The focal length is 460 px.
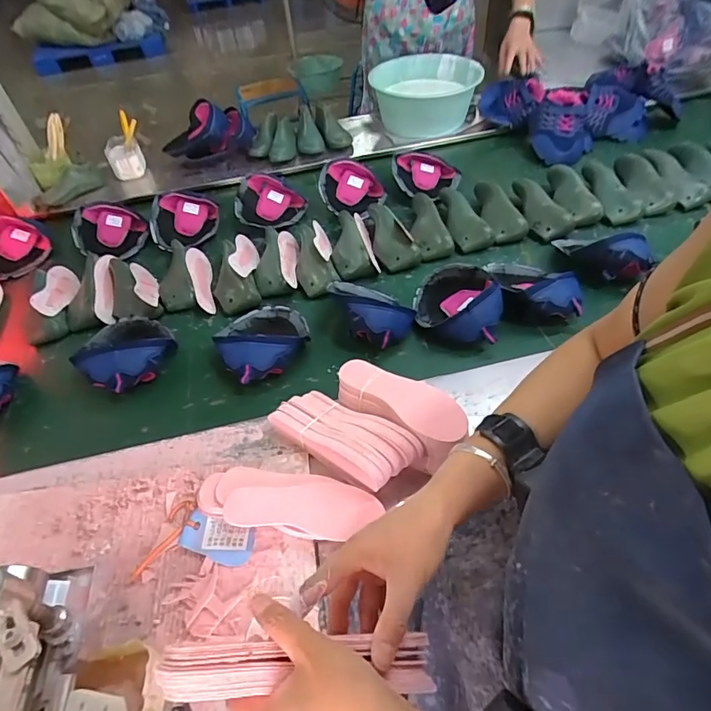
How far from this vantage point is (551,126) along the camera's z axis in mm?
1177

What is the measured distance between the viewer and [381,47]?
1.666m

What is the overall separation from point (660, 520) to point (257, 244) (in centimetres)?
100.7

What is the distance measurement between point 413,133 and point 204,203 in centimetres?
68.5

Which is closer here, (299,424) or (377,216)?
(299,424)

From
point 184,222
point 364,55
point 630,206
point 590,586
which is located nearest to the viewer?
point 590,586

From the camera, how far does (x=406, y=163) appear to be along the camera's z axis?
1.212m

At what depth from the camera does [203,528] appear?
0.572 metres

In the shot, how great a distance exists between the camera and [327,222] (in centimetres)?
109.7

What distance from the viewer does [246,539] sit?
56.1 cm

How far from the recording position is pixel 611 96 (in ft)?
4.185

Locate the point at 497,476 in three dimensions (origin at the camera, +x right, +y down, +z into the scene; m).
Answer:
(0.119, 0.102, 0.383)

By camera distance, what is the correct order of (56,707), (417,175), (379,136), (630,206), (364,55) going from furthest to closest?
(364,55) → (379,136) → (417,175) → (630,206) → (56,707)

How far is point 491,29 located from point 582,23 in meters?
0.534

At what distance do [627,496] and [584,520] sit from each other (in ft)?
0.096

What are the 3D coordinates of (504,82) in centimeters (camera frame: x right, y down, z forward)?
(43.8, -80.1, 133.9)

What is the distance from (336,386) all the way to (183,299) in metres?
0.368

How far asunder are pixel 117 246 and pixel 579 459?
1.125m

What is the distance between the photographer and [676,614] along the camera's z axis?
182 mm

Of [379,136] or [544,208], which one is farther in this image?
[379,136]

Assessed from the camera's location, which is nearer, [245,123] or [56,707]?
[56,707]

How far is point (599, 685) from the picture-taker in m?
0.198

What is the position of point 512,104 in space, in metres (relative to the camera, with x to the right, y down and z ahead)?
(0.471, -0.753, 1.368)
